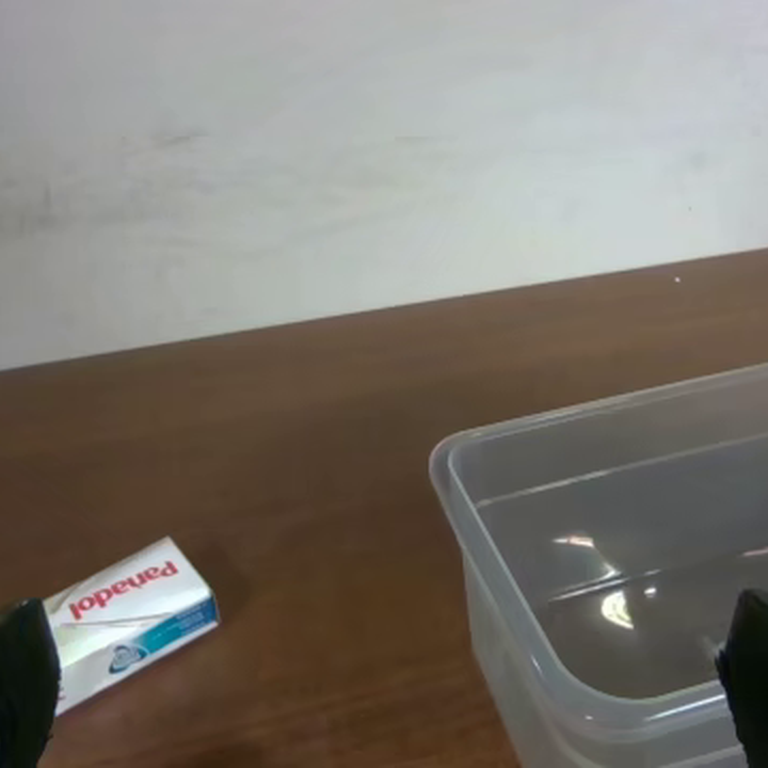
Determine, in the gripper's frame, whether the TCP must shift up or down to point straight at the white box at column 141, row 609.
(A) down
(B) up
(A)
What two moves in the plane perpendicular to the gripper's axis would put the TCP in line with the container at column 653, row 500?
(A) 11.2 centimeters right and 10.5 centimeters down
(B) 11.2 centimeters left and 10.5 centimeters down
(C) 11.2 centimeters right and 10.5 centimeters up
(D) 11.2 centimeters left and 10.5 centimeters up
(A)
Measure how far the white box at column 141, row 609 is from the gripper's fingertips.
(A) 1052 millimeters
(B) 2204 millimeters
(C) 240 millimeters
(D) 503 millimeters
(C)
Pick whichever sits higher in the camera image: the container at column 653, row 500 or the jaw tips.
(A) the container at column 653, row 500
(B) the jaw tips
(A)
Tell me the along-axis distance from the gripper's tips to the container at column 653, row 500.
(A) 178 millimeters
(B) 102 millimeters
(A)
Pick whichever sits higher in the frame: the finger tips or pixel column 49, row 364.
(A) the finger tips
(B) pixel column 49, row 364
(B)
